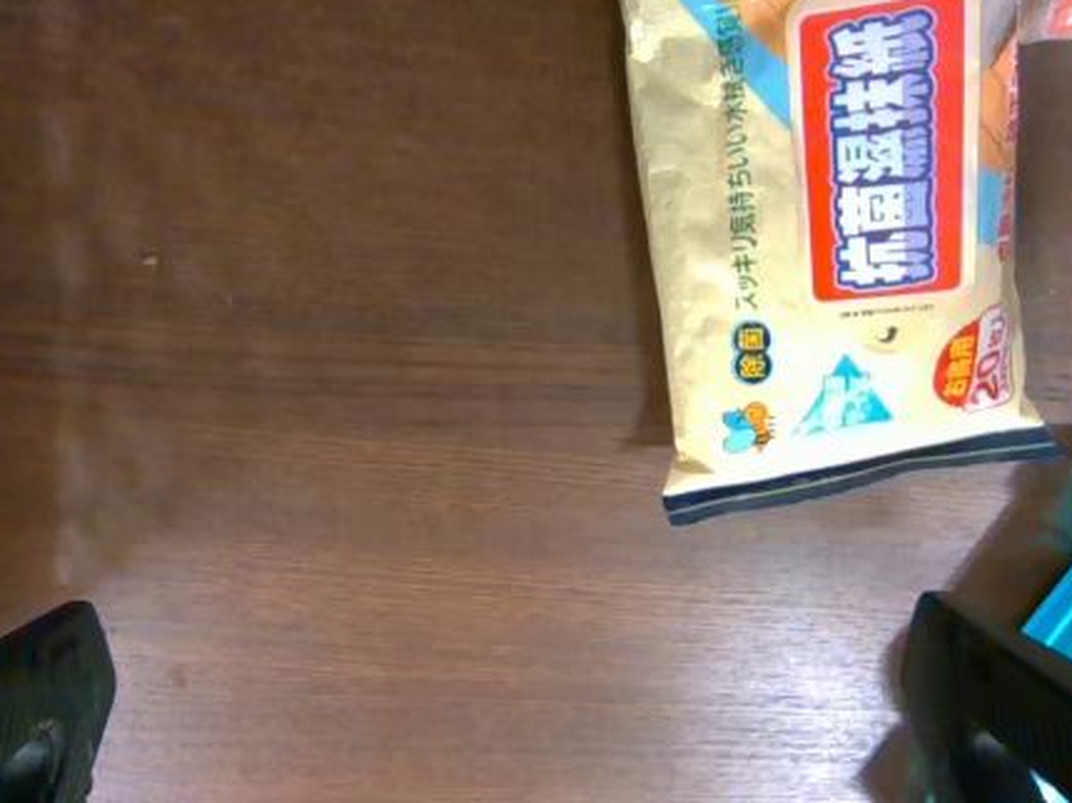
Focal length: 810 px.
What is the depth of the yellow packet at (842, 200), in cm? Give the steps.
Real size ~ 10.6 cm
Edge pixels: (649, 214), (1012, 188)
Size in pixels = sqrt((1012 - 649)**2 + (214 - 188)**2) = 364 px
Distance = focal length * real size / size in pixels = 810 * 10.6 / 364 = 23.6 cm
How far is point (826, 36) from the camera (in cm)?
23.2
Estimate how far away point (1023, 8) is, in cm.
23.6
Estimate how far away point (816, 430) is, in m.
0.263
